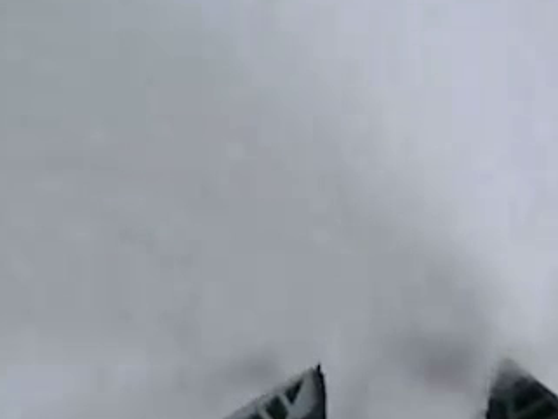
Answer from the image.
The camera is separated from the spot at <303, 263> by twelve centimetres.
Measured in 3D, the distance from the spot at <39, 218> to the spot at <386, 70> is six centimetres.
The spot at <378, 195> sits twelve centimetres from the camera.
